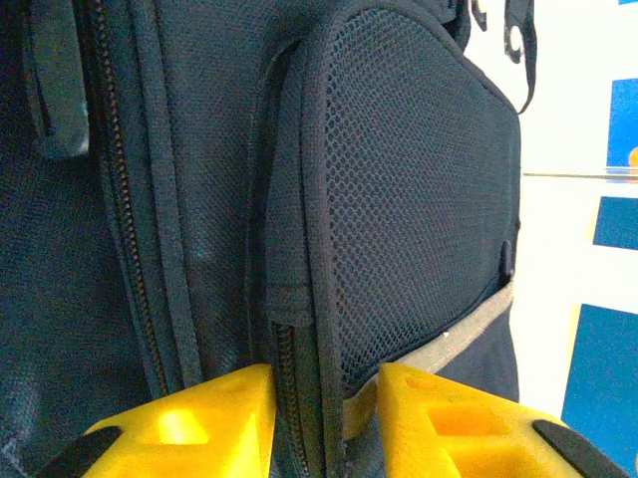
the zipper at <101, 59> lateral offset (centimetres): 5 left
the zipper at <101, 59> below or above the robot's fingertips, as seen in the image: above
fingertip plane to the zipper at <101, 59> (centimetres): 2
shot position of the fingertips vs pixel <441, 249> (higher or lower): lower
